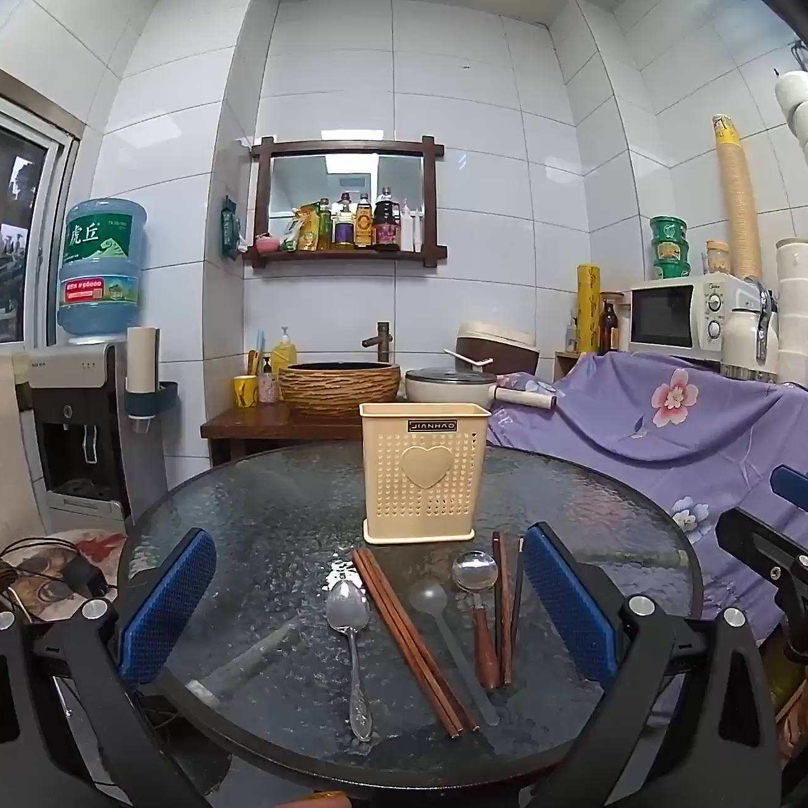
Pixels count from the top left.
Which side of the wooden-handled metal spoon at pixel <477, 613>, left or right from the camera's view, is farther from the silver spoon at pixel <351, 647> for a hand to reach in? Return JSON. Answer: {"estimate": "right"}
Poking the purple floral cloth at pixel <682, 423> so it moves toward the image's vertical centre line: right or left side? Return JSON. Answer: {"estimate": "right"}
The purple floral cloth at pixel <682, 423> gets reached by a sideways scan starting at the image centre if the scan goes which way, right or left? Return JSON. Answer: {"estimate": "right"}
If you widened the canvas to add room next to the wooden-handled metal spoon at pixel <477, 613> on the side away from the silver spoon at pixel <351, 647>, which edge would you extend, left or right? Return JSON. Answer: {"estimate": "right"}
